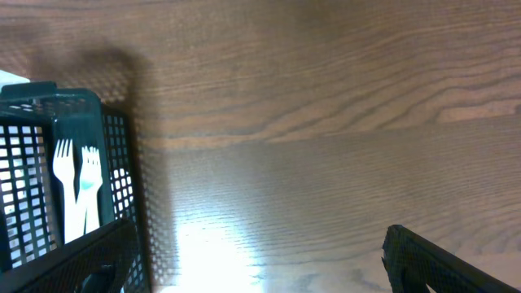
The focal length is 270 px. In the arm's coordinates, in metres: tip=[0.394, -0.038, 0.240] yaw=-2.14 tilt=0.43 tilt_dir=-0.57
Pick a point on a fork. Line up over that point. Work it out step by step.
Fork: at (62, 159)
Where the gripper would land: (259, 171)
Gap right in the picture ~ -0.253 m
Gap up in the picture ~ 0.015 m
Picture right, in the arm's axes = (cos(yaw), sin(yaw)) = (cos(-2.14), sin(-2.14)) = (-0.539, -0.842)
Picture up, in the arm's axes = (-sin(yaw), cos(yaw)) = (0.842, -0.539)
Move = gap right * picture right + gap up * picture up = -0.253 * (-0.539, -0.842) + 0.015 * (0.842, -0.539) = (0.149, 0.205) m
New position = tip + move = (0.394, -0.038) + (0.149, 0.205) = (0.543, 0.167) m
Distance to move = sqrt(0.149**2 + 0.205**2) = 0.253 m
Lined up before the move (within 0.02 m)? 0.253 >= 0.02, so no
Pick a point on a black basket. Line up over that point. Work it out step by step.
Black basket: at (50, 114)
Where the gripper would land: (259, 171)
Gap right in the picture ~ -0.256 m
Gap up in the picture ~ 0.071 m
Picture right, in the arm's axes = (cos(yaw), sin(yaw)) = (cos(-2.14), sin(-2.14)) = (-0.539, -0.842)
Picture up, in the arm's axes = (-sin(yaw), cos(yaw)) = (0.842, -0.539)
Move = gap right * picture right + gap up * picture up = -0.256 * (-0.539, -0.842) + 0.071 * (0.842, -0.539) = (0.198, 0.177) m
New position = tip + move = (0.394, -0.038) + (0.198, 0.177) = (0.592, 0.139) m
Distance to move = sqrt(0.198**2 + 0.177**2) = 0.266 m
Lined up before the move (within 0.02 m)? 0.266 >= 0.02, so no
